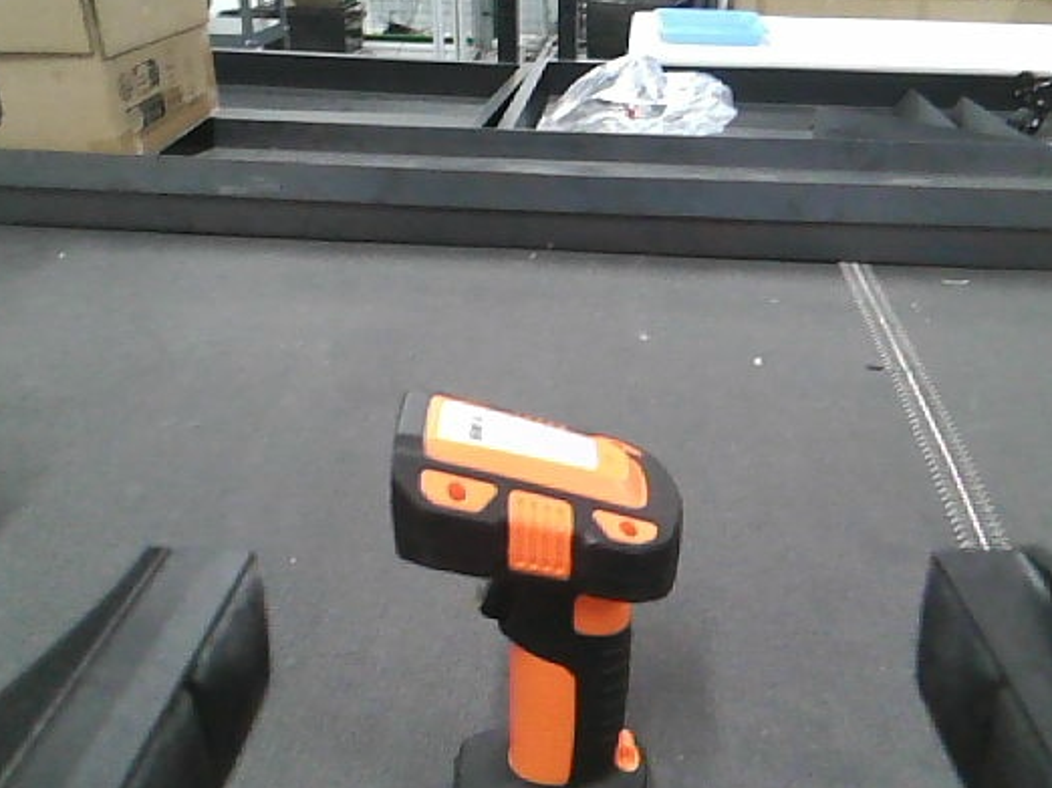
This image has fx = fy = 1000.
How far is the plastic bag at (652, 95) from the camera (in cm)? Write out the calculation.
Real size ≈ 28.4 cm
Endpoints: (566, 93), (733, 98)
Apparent size = √((733 − 566)² + (98 − 93)²) = 167 px
Depth = focal length × real size / apparent size = 1000 × 28.4 / 167 = 170.1 cm
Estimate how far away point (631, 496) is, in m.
0.333
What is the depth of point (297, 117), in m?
1.201
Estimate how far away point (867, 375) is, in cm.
74.5
